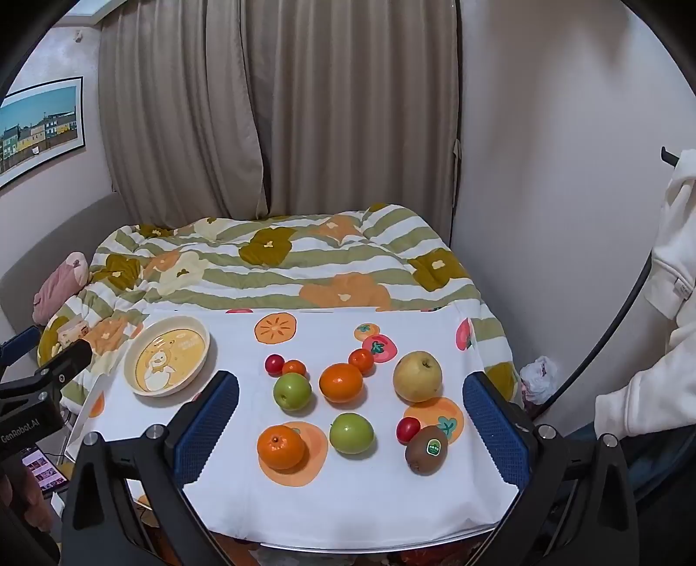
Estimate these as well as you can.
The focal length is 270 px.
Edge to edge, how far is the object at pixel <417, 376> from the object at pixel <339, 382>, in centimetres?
Roughly 4.5 centimetres.

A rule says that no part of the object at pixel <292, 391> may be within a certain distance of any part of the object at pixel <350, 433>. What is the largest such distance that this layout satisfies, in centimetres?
Roughly 5.6 centimetres.

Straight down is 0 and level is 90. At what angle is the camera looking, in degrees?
Roughly 56 degrees.

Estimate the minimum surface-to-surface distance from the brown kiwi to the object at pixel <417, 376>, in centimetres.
Roughly 4.7 centimetres.

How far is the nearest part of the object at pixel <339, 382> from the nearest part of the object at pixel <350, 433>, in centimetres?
Roughly 3.7 centimetres.

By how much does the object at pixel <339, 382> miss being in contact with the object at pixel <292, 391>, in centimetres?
Roughly 1.4 centimetres.

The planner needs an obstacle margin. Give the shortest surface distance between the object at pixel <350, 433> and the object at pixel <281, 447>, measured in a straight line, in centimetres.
Roughly 3.3 centimetres.

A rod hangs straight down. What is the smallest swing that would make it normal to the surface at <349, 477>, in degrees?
Roughly 0 degrees.

